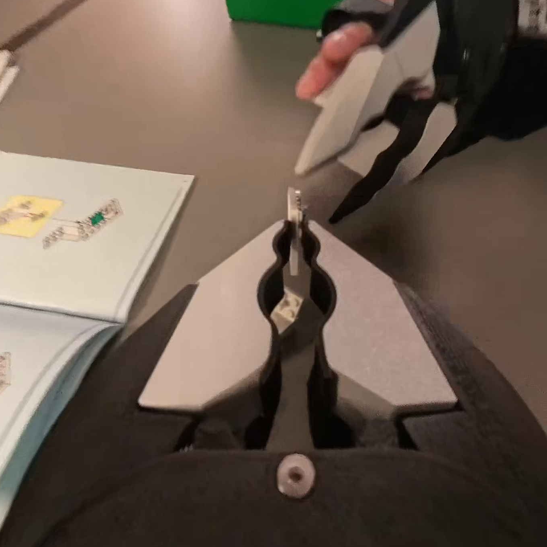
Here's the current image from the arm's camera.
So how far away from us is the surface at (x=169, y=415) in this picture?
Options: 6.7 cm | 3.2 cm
6.7 cm

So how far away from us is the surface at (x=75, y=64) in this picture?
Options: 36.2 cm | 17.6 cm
36.2 cm

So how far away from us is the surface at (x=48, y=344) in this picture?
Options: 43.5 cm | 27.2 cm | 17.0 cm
17.0 cm

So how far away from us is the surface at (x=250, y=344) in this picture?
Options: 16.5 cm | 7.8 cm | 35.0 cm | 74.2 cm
7.8 cm

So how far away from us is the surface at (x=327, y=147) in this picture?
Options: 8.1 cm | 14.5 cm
14.5 cm

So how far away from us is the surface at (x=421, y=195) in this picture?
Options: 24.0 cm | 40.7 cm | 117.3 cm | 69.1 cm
24.0 cm

